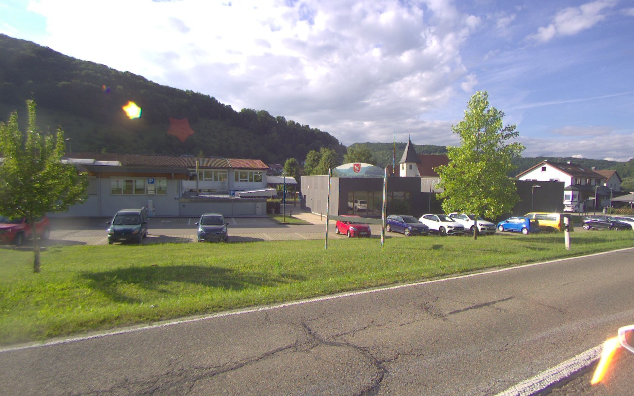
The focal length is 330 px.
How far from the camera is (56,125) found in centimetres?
914

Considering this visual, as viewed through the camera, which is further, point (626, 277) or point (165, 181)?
point (165, 181)

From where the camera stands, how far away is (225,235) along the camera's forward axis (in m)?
19.8

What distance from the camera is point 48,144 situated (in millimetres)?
9672

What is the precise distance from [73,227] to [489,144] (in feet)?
93.5

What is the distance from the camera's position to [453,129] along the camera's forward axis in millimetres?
18079

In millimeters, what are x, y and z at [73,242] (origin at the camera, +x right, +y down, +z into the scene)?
(-12822, 2095, 16958)

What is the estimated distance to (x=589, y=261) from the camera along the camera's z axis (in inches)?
329

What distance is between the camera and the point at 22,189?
867 cm

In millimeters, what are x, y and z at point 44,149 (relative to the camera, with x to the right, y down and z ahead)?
(-8113, -1438, 9594)

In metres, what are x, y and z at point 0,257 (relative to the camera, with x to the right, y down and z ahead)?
(-12.25, 2.12, 12.48)

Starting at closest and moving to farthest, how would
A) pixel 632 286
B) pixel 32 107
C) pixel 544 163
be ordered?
1. pixel 632 286
2. pixel 32 107
3. pixel 544 163

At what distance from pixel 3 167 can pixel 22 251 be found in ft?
23.7

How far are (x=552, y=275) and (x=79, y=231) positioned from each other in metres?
25.9

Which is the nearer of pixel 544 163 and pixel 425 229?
pixel 425 229

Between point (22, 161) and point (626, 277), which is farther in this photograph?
point (22, 161)

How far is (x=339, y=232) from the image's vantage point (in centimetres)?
2489

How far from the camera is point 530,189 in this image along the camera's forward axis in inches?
1712

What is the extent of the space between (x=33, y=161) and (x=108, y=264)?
3.96m

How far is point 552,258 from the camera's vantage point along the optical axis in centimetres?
875

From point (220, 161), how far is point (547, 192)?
1996 inches

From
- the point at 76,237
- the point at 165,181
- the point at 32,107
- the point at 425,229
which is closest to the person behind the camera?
the point at 32,107

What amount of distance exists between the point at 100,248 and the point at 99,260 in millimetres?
4365
